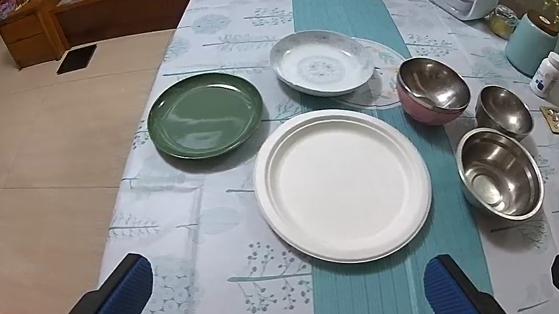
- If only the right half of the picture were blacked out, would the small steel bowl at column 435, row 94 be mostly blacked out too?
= yes
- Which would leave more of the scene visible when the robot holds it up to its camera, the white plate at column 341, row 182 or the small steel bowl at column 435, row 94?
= the small steel bowl
